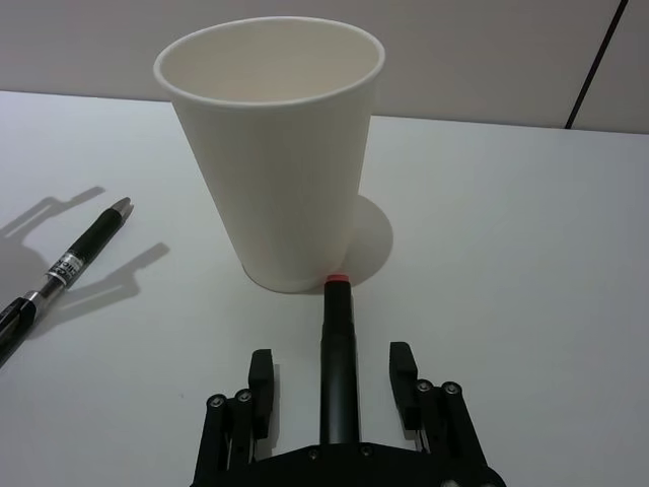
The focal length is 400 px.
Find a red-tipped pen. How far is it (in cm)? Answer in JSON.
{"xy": [339, 316], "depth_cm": 18.1}
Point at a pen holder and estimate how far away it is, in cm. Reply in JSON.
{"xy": [275, 153], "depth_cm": 13.5}
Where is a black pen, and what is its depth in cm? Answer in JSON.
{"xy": [62, 273], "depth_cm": 21.4}
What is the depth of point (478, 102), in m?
0.319
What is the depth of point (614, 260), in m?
0.224
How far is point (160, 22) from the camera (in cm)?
32.2
